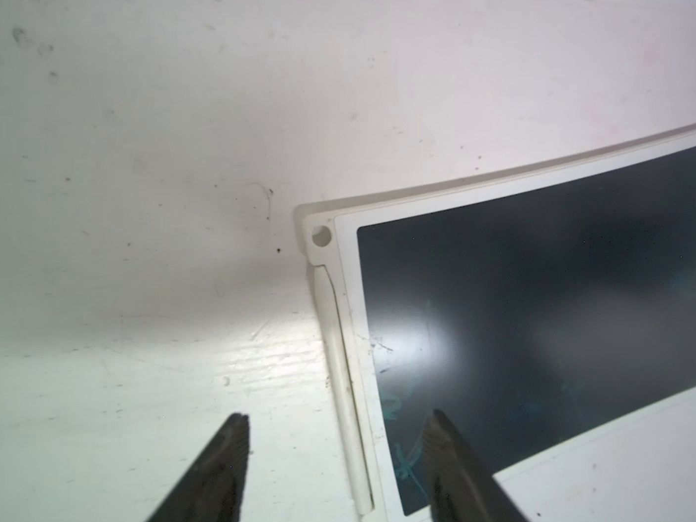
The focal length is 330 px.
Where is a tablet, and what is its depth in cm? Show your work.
Location: (526, 299)
Edges: (515, 171), (575, 446)
Size in the image = √((575 − 515)² + (446 − 171)²) = 281 px
Physical size ≈ 15.6 cm
Distance = focal length × physical size / size in the image = 330 × 15.6 / 281 = 18.3 cm
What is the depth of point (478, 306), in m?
0.164
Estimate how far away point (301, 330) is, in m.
0.145
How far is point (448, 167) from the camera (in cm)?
15.0
